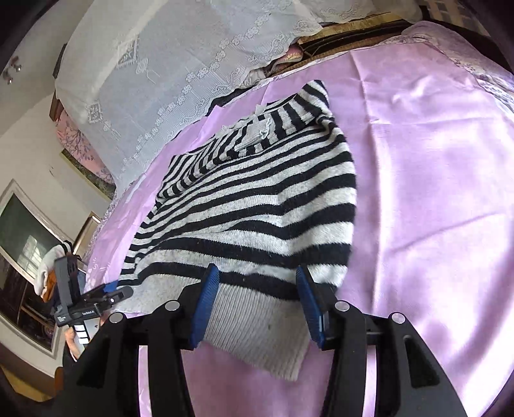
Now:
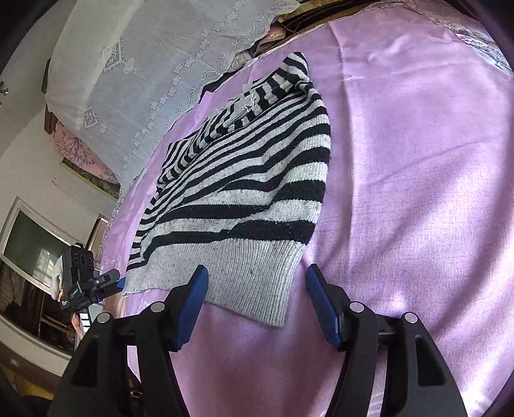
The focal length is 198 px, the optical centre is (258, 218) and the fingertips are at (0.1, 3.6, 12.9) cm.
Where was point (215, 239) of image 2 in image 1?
[225, 281]
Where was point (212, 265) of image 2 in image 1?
[222, 310]
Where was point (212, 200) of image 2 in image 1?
[223, 238]
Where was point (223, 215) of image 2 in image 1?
[234, 255]
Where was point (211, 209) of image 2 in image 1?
[221, 248]
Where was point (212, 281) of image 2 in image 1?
[222, 327]
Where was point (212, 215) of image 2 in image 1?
[222, 253]
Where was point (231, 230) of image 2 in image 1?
[244, 276]
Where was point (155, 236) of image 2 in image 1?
[154, 262]
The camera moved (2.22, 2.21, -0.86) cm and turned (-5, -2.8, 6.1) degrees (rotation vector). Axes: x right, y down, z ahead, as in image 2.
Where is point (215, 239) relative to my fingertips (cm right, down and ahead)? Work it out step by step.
In image 1: (225, 281)
Lens distortion: small
Corrected for the turn = (225, 281) rotated by (5, 2.8, -6.1) degrees = (241, 265)
Disparity in x = 241 - 215 = 26 px
Pixels from centre = 241 - 258 = -17 px
Depth = (focal length * move right - pixels from centre * move ahead) / disparity = (198 * 2.22 - (-17) * (-0.86)) / 26 = (439.56 - 14.62) / 26 = 424.94 / 26 = 16.3 cm
Right of the camera = (x - centre x) * depth / focal length = (215 - 258) * 16.3 / 198 = -3.5 cm
Down from the camera = (y - centre y) * depth / focal length = (239 - 218) * 16.3 / 198 = 1.7 cm
Offset = (right, down, depth) - fingertips = (-3.5, 1.7, 16.3) - (0.1, 3.6, 12.9) = (-3.6, -1.9, 3.4) cm
Between the fingers? no
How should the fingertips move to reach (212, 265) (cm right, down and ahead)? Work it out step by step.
In image 1: (222, 310)
Lens distortion: small
Corrected for the turn = (222, 310) rotated by (5, 2.8, -6.1) degrees = (242, 292)
Disparity in x = 242 - 212 = 30 px
Pixels from centre = 242 - 258 = -16 px
Depth = (focal length * move right - pixels from centre * move ahead) / disparity = (198 * 2.22 - (-16) * (-0.86)) / 30 = (439.56 - 13.76) / 30 = 425.8 / 30 = 14.2 cm
Right of the camera: about -3.4 cm
Down from the camera: about 3.5 cm
Offset = (right, down, depth) - fingertips = (-3.4, 3.5, 14.2) - (0.1, 3.6, 12.9) = (-3.5, -0.1, 1.3) cm
Between the fingers? maybe
